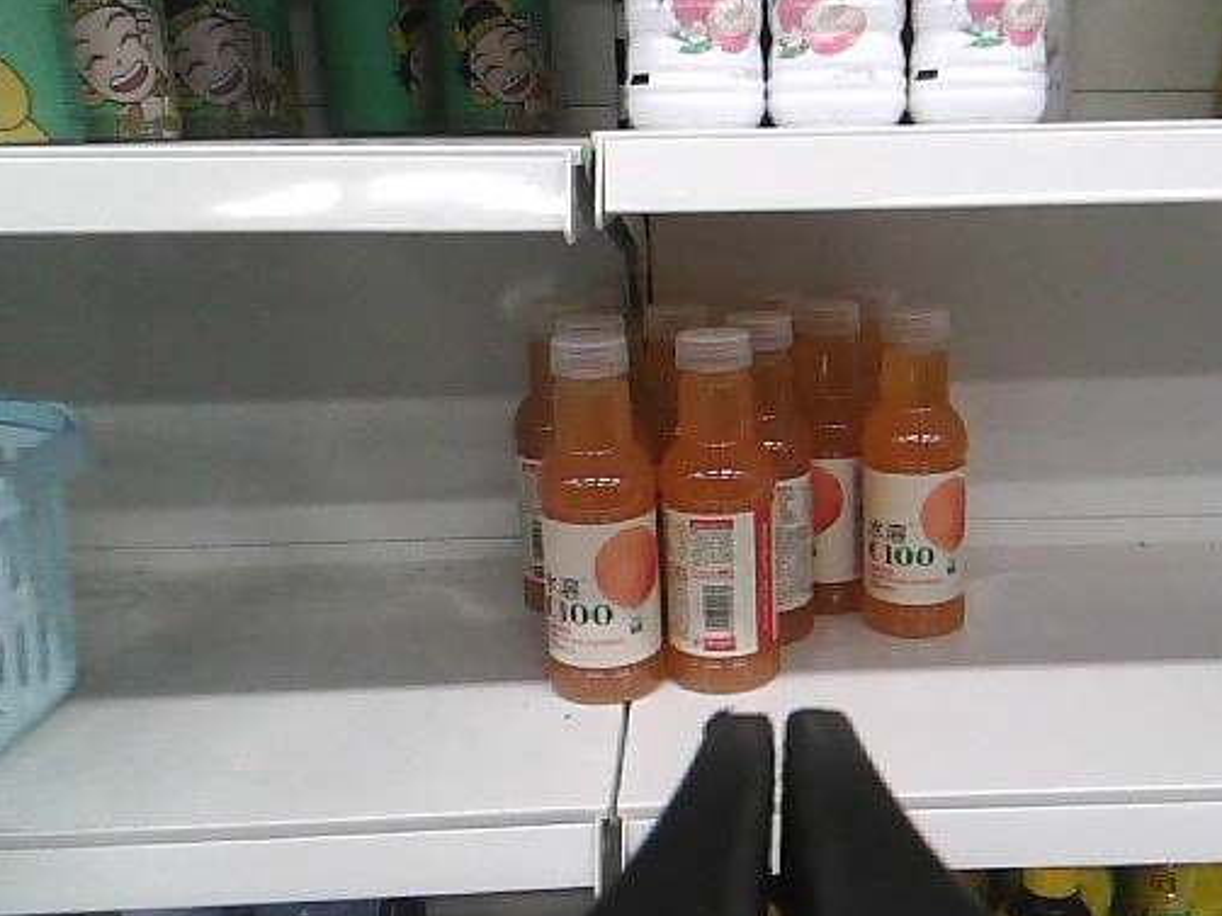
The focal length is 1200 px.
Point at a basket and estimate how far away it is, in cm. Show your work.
Location: (37, 433)
Endpoints: (41, 404), (41, 717)
Span in pixels = 717 - 404 = 313 px
Real span ≈ 16.7 cm
Distance = focal length · real span / span in pixels = 1200 · 16.7 / 313 = 64.0 cm
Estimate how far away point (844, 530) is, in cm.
74.8
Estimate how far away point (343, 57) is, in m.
0.711
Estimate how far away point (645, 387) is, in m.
0.672
